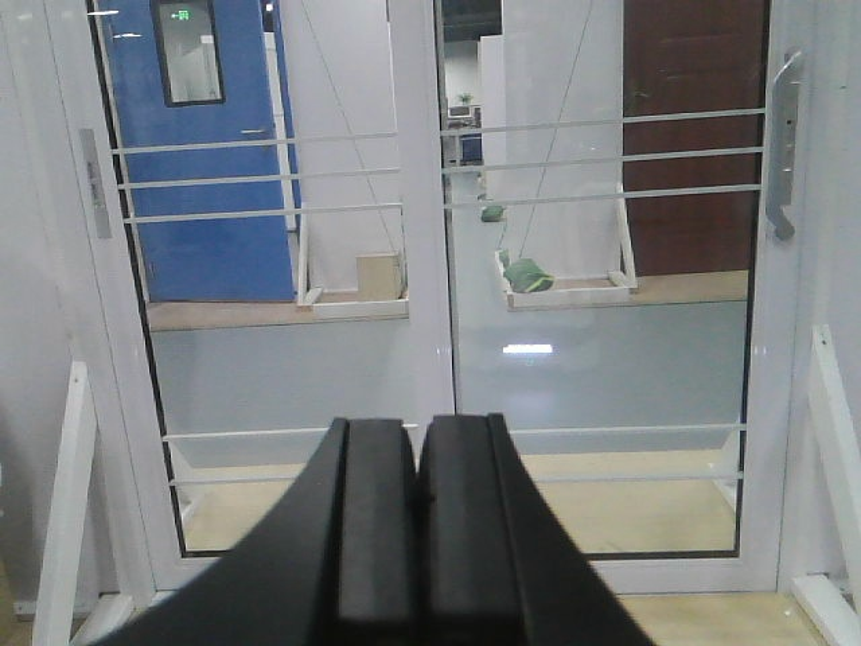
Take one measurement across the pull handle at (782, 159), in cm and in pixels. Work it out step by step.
True size ≈ 32.0 cm
Edge pixels: (779, 238), (788, 53)
Size in pixels = √((788 − 779)² + (238 − 53)²) = 185 px
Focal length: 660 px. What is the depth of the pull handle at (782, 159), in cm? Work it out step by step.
Depth = focal length × true size ÷ size in pixels = 660 × 32.0 ÷ 185 = 114.2 cm
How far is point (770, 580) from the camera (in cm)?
140.1
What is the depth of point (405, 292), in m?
1.319
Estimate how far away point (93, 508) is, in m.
1.447
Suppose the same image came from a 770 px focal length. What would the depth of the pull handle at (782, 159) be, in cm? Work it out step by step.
Depth = focal length × true size ÷ size in pixels = 770 × 32.0 ÷ 185 = 133.2 cm
